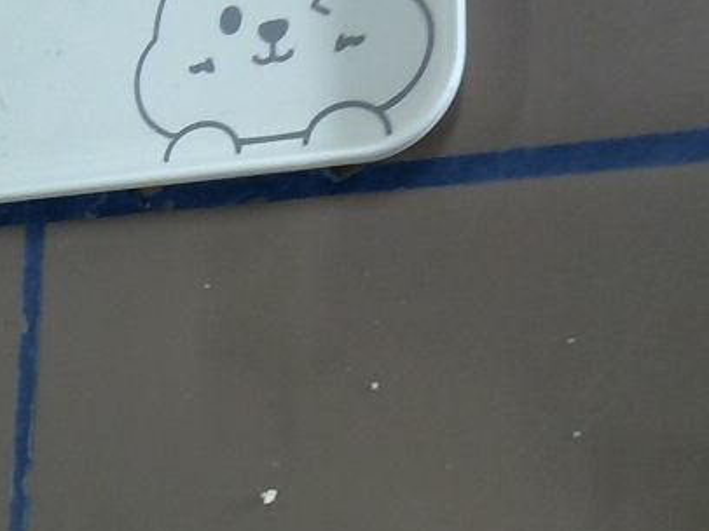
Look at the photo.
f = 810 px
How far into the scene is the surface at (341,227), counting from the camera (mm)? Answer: 274 mm
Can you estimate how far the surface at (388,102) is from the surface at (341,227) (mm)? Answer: 44 mm
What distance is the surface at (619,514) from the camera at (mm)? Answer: 228 mm
